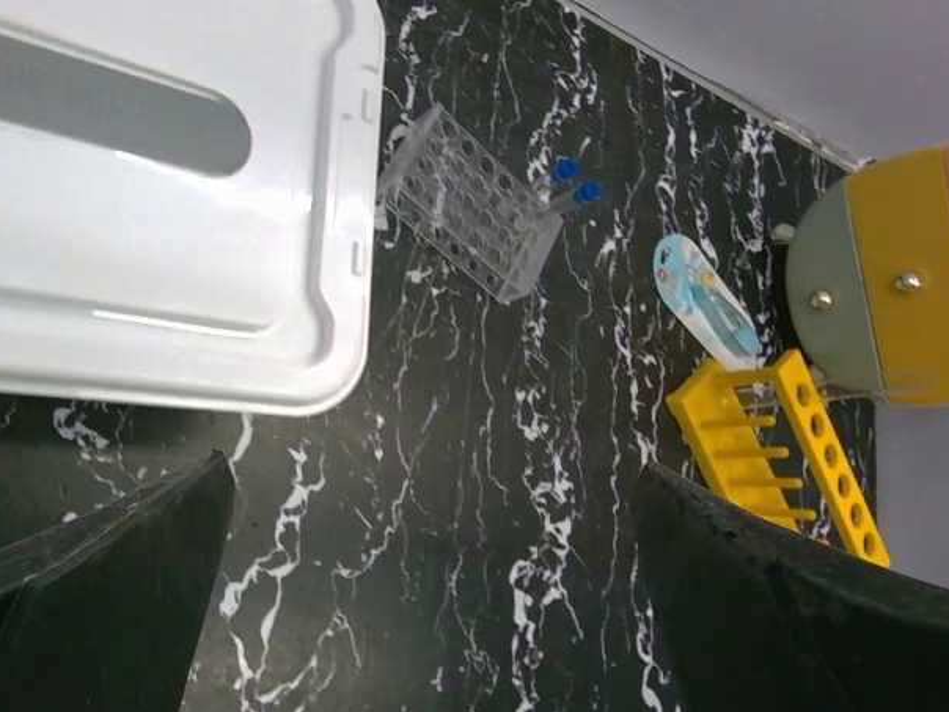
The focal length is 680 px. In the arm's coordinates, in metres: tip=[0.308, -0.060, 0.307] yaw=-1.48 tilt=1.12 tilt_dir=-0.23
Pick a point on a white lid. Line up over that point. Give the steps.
White lid: at (40, 250)
Spot straight below the gripper: (159, 474)
Gap right in the picture ≈ -0.074 m
Gap up in the picture ≈ 0.073 m
Picture right, in the arm's axes = (cos(yaw), sin(yaw)) = (cos(-1.48), sin(-1.48)) = (0.091, -0.996)
Picture up, in the arm's axes = (-sin(yaw), cos(yaw)) = (0.996, 0.091)
Move = gap right · picture right + gap up · picture up = -0.074 · (0.091, -0.996) + 0.073 · (0.996, 0.091) = (0.066, 0.080) m
Goal = tip + move = (0.308, -0.060) + (0.066, 0.080) = (0.374, 0.020) m
Length of the move = √(0.066² + 0.080²) = 0.104 m
Lined up already (within 0.02 m)? 0.104 ≥ 0.02, so no
